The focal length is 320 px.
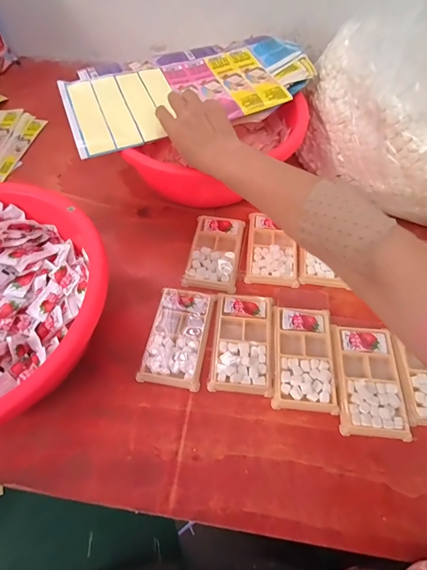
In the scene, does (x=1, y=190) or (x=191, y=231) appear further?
(x=191, y=231)

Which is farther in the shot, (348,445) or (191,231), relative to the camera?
(191,231)

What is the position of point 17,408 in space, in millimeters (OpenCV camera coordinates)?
(-192, 121, 315)

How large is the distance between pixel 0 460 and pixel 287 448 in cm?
32.9

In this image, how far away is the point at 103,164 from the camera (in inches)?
24.60

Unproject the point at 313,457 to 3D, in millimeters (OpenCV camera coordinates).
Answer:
(112, 193, 361)

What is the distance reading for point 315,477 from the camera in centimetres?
35.2

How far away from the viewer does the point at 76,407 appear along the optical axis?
404 millimetres

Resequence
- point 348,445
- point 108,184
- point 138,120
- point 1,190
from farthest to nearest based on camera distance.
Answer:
point 108,184 → point 138,120 → point 1,190 → point 348,445

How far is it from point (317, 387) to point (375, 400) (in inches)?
2.66

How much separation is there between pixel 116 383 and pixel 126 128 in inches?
14.40

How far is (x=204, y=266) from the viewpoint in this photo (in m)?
0.488

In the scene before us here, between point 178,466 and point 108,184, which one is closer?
point 178,466

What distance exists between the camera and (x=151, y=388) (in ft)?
1.339

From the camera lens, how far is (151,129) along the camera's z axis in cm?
47.8

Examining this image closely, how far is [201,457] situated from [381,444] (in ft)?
0.687

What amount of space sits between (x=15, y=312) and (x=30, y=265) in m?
0.065

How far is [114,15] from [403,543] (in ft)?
3.624

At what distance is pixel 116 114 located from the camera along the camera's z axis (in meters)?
0.493

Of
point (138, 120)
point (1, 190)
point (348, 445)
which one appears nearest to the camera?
point (348, 445)

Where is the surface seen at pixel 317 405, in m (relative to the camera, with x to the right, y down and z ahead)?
(0.124, 0.144, 0.385)

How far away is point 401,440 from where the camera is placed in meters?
0.373

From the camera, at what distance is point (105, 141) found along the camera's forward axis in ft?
1.514
